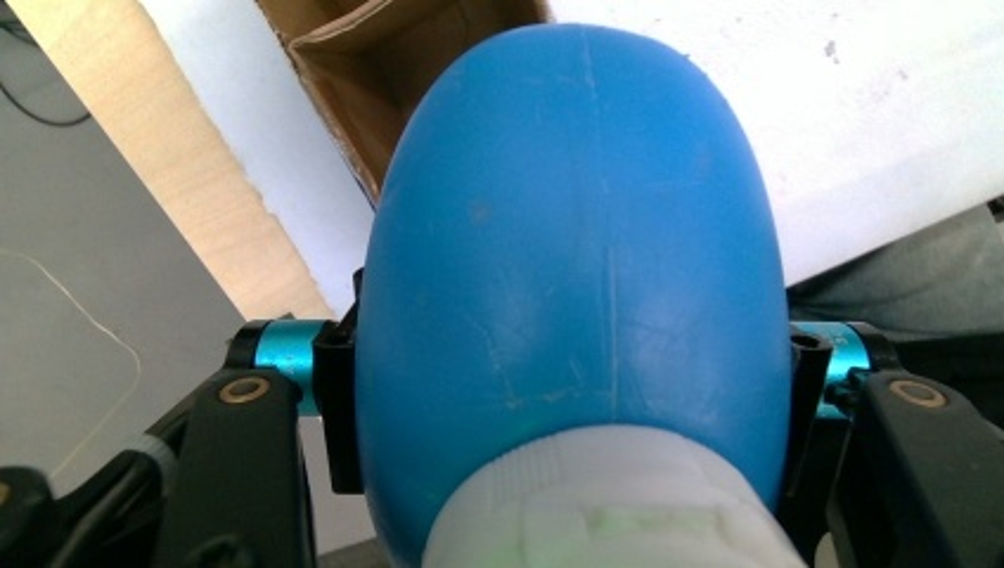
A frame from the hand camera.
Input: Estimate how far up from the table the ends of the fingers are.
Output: 28.6 cm
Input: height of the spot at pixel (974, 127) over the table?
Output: 0.0 cm
